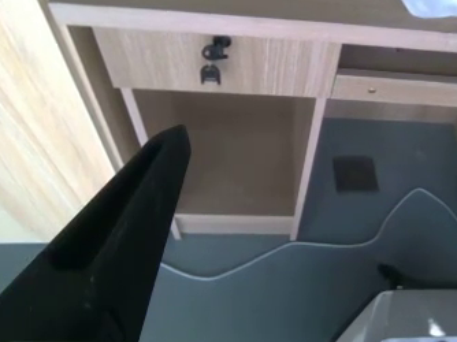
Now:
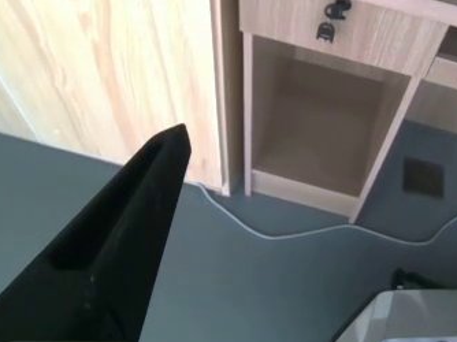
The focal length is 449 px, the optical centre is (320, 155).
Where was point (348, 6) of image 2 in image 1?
[227, 43]
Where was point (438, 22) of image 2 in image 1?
[330, 42]
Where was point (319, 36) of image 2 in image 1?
[204, 79]
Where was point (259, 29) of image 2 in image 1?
[136, 82]
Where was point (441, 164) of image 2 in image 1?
[369, 156]
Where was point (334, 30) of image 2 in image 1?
[219, 71]
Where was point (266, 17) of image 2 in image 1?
[139, 69]
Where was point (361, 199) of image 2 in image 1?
[297, 215]
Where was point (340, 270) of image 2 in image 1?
[291, 293]
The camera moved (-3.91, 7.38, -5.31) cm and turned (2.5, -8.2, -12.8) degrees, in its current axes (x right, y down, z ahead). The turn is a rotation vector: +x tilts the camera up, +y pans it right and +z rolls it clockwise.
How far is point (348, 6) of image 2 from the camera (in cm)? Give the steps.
Match in image 1: (227, 43)
Lens distortion: small
Corrected for the turn = (227, 43) rotated by (-2.5, 8.2, 12.8) degrees = (317, 55)
Shift in y = 55 - 6 = 49 px
Pixels from centre = 55 - 155 = -100 px
Depth = (focal length * move down - pixels from centre * move ahead) / shift = (449 * 7.38 - (-100) * (-5.31)) / 49 = (3313.62 - 531) / 49 = 2782.62 / 49 = 56.8 cm
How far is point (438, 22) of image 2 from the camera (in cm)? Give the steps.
Match in image 1: (330, 42)
Lens distortion: small
Corrected for the turn = (330, 42) rotated by (-2.5, 8.2, 12.8) degrees = (417, 73)
Shift in y = 73 - 22 = 51 px
Pixels from centre = 73 - 155 = -82 px
Depth = (focal length * move down - pixels from centre * move ahead) / shift = (449 * 7.38 - (-82) * (-5.31)) / 51 = (3313.62 - 435.42) / 51 = 2878.2 / 51 = 56.4 cm
